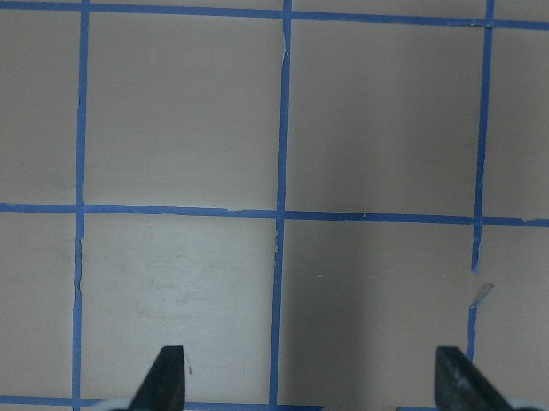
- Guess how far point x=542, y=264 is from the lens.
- 0.506 m
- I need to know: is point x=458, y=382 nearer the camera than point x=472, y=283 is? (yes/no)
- yes
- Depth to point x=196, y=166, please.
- 0.497 m
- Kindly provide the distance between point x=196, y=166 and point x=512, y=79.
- 0.397 m
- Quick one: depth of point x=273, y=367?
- 0.504 m
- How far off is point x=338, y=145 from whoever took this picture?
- 0.498 m
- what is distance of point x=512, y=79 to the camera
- 0.499 m
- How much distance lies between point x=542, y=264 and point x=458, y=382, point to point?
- 0.469 m
